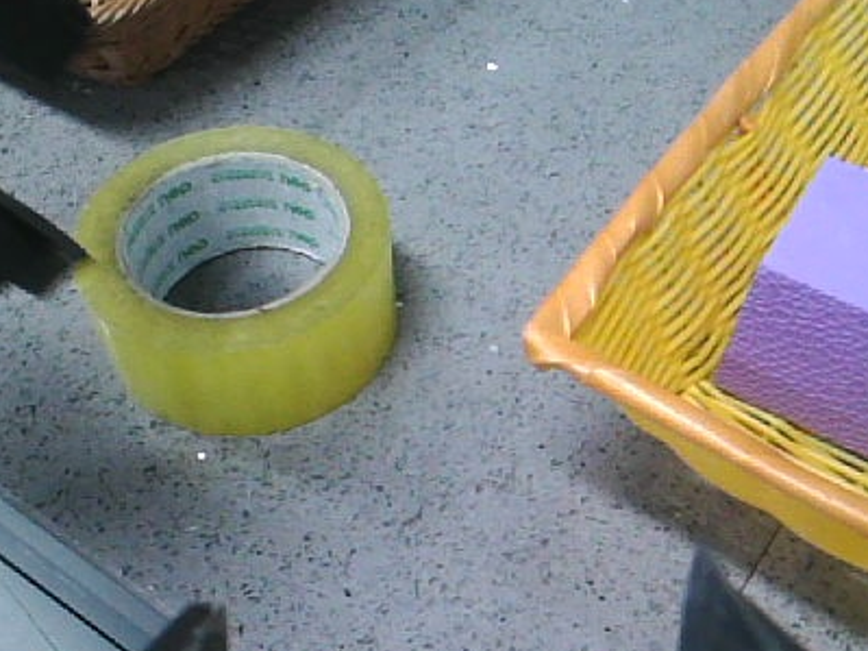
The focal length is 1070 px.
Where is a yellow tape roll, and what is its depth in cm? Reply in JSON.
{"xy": [216, 192], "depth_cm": 40.9}
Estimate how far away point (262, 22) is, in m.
0.523
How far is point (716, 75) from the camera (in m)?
0.496
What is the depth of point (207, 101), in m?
0.490
